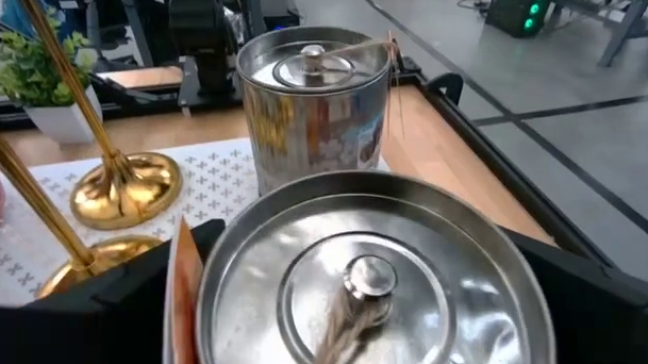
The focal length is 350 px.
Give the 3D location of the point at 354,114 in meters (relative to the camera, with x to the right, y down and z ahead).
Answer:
(0.014, -0.030, 0.154)

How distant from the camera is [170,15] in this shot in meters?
0.493

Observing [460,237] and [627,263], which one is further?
[627,263]

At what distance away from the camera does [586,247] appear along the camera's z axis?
370 millimetres

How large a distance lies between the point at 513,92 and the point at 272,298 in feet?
8.813

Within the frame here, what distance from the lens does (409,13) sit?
3625 mm

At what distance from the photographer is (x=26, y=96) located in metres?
0.445

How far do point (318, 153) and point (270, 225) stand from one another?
70 mm

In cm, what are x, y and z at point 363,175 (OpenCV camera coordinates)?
(1.2, -0.2, 10.3)

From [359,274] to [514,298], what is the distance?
35 mm

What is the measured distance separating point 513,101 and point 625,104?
0.699 m

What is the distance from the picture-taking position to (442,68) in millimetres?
2606

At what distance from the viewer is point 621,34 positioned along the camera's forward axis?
2.613 metres

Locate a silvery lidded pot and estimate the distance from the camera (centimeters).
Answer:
(370,285), 7.9 centimeters

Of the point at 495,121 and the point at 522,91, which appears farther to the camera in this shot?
the point at 522,91

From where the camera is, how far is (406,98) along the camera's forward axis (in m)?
0.622

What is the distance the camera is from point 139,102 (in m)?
0.561

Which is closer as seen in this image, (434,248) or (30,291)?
(434,248)
